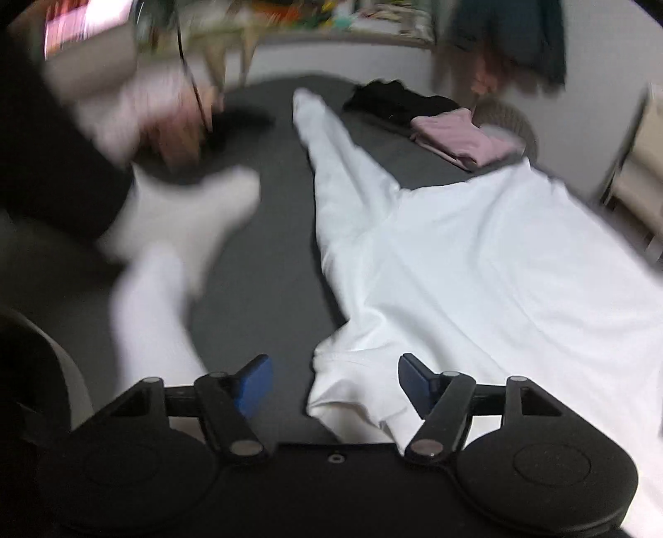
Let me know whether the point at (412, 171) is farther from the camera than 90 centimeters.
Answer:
no
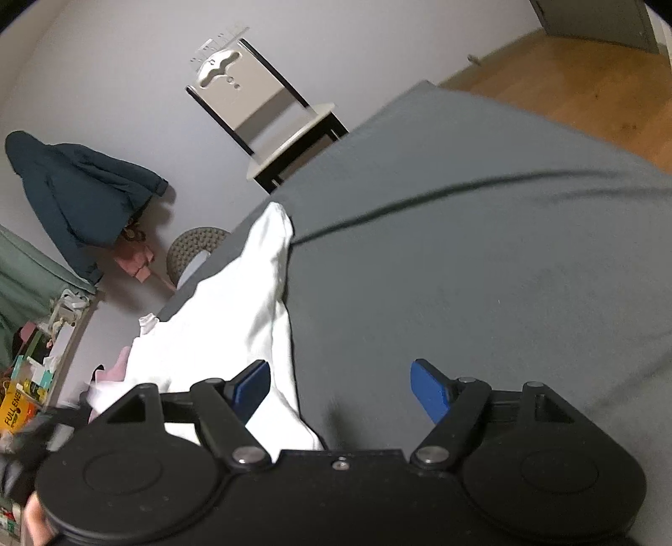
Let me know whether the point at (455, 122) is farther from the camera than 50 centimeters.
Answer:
no
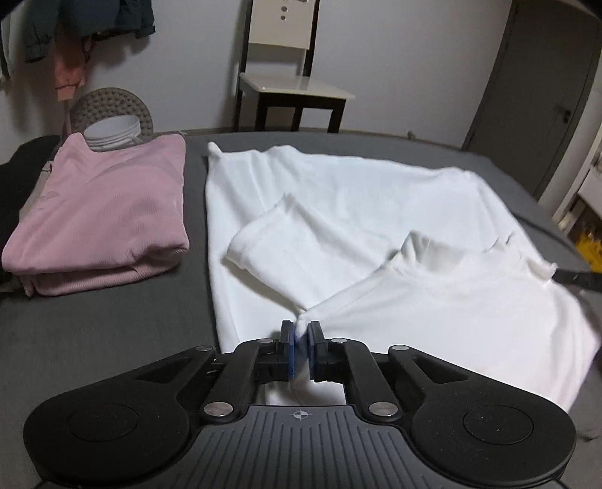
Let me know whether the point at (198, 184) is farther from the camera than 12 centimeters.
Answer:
yes
